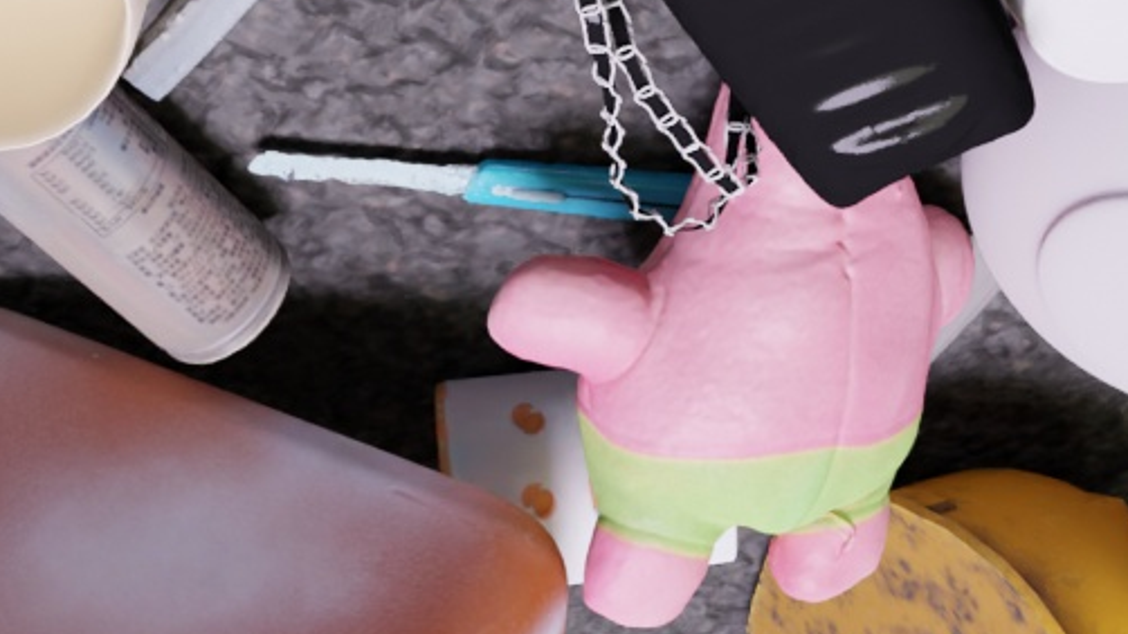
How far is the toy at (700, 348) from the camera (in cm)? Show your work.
Opposite edges: (778, 148), (778, 585)
Actual size parallel to the image plane: about 14.6 cm
Size in the image = 585 - 148 = 437 px
Focal length: about 2060 px
Distance = focal length * actual size / size in the image = 2060 * 14.6 / 437 = 68.8 cm
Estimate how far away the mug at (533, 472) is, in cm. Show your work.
Opposite edges: (571, 373), (571, 584)
Actual size parallel to the image plane: about 8.0 cm
Size in the image = 584 - 373 = 211 px
Distance = focal length * actual size / size in the image = 2060 * 8.0 / 211 = 78.1 cm
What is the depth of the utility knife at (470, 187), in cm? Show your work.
Opposite edges: (249, 165), (683, 198)
Actual size parallel to the image plane: about 14.9 cm
Size in the image = sqrt((683 - 249)^2 + (198 - 165)^2) = 435 px
Distance = focal length * actual size / size in the image = 2060 * 14.9 / 435 = 70.6 cm
